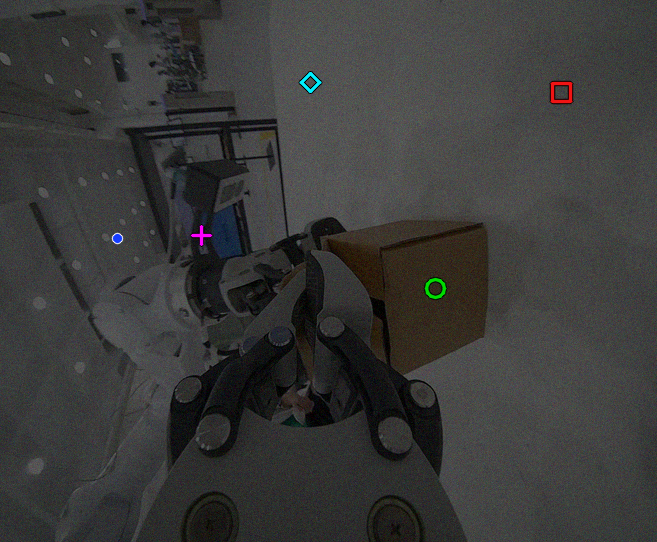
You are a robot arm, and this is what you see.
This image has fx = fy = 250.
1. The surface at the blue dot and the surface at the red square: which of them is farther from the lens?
the surface at the blue dot
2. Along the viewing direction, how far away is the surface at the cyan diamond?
roughly 1 foot
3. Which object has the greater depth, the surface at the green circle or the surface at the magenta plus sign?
the surface at the magenta plus sign
